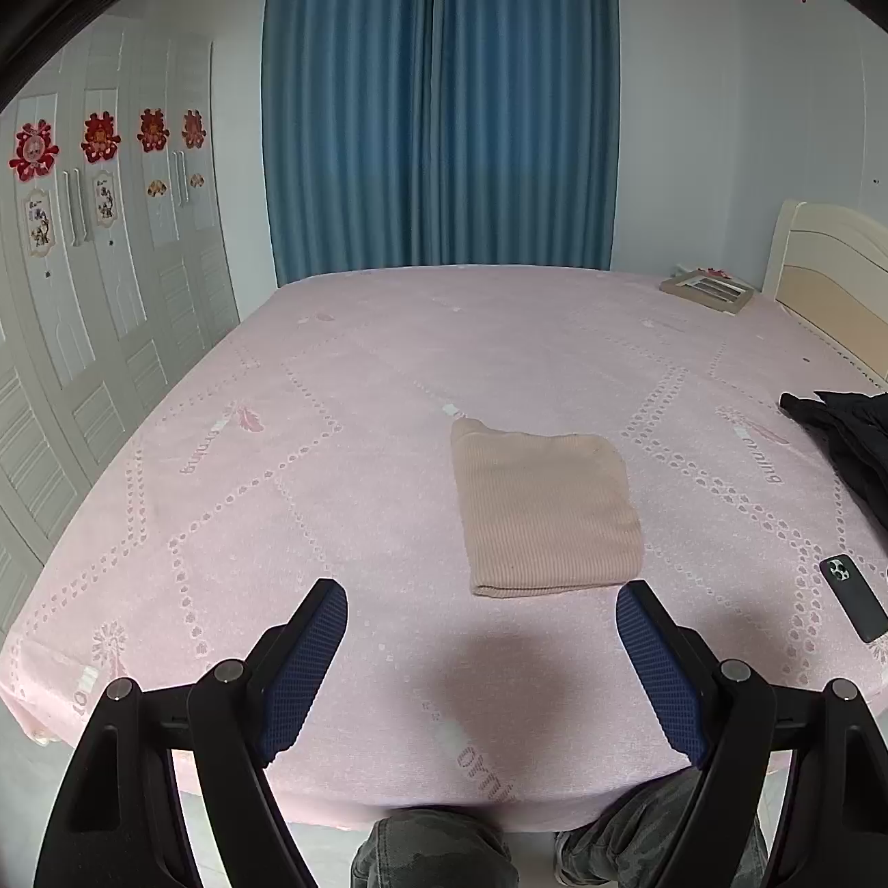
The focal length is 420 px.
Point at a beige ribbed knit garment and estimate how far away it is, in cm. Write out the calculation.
Location: (550, 519)
Edges: (459, 511), (628, 491)
Size in the image = √((628 − 459)² + (511 − 491)²) = 170 px
Real size ≈ 19.9 cm
Depth = focal length × real size ÷ size in the image = 420 × 19.9 ÷ 170 = 49.2 cm
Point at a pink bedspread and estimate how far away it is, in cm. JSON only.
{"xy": [296, 460], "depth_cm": 61.3}
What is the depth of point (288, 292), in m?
1.39
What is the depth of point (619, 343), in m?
0.97
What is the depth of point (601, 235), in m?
1.95
